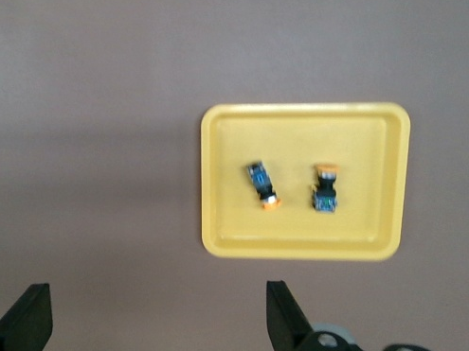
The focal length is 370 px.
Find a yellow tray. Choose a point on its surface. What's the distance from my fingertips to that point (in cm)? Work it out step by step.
Where the fingertips would meet: pixel (159, 289), depth ≈ 16.4 cm
Yellow tray: pixel (361, 137), depth ≈ 61.4 cm
Ahead = object depth − fingertip depth = 61.4 − 16.4 = 45.0 cm
Right of the fingertips ≈ 31.0 cm
Down from the fingertips ≈ -9.0 cm
Straight-line distance = √(ahead² + right² + down²) = √(45.0² + 31.0² + (-9.0)²) = 55.4 cm
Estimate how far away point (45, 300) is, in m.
0.146
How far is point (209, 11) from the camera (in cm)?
60.1
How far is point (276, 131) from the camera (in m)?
0.625
